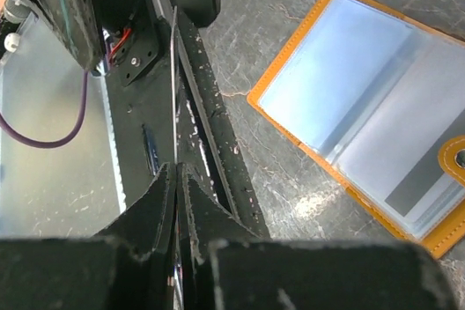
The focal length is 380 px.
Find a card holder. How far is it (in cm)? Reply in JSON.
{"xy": [375, 88], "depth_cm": 22.8}
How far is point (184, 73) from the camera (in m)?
0.37
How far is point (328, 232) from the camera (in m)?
0.24
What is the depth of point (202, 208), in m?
0.10
